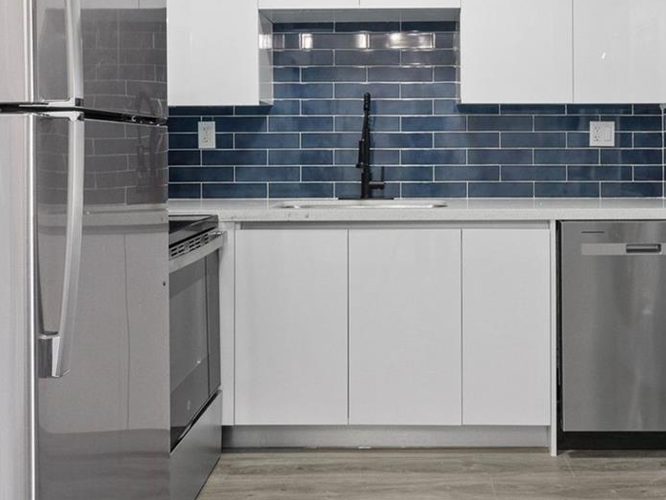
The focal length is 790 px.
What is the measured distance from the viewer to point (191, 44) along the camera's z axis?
10.9 feet

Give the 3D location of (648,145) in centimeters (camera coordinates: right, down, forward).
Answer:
(145, -48, 349)

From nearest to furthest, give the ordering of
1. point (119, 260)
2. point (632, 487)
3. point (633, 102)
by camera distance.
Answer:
1. point (119, 260)
2. point (632, 487)
3. point (633, 102)

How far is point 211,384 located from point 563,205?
1.53m

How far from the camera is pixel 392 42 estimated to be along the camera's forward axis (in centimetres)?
355

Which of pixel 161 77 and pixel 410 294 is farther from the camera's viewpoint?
pixel 410 294

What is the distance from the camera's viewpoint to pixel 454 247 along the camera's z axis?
2.99 meters

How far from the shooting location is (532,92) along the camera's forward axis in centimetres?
322

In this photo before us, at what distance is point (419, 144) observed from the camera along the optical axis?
360 cm

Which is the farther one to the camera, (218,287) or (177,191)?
(177,191)

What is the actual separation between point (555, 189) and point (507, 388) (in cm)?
101

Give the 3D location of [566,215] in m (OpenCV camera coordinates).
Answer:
(0.87, -0.13, 2.88)

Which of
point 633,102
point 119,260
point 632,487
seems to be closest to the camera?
point 119,260

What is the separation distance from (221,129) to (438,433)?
1650mm

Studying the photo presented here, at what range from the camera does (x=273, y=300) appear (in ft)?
10.1

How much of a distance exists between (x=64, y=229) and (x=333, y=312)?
5.85 ft

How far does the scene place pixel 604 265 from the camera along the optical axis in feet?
9.41

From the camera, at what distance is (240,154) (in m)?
3.67

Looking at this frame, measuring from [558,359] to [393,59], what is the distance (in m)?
1.53

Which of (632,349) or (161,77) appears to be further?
(632,349)

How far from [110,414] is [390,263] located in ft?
5.18

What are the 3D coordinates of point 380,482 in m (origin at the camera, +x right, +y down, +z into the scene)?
(0.17, 0.79, 2.81)

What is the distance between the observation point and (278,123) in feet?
11.9
